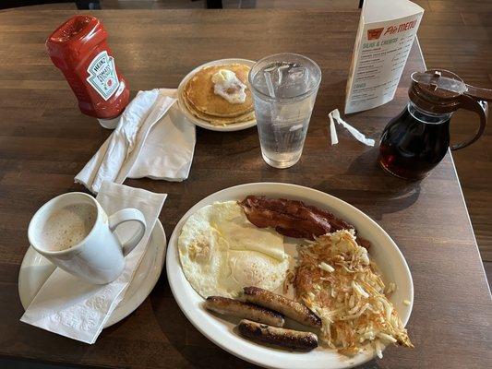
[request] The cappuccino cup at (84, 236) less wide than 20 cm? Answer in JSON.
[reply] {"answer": true}
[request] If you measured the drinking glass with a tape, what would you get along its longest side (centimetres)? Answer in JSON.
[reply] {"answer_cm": 13.9}
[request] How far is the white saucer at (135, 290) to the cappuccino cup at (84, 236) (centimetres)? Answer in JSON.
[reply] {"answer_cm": 8.6}
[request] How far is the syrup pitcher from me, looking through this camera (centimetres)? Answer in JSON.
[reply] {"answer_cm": 60.0}
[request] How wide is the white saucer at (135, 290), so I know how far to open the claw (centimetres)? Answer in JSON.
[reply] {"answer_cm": 15.6}
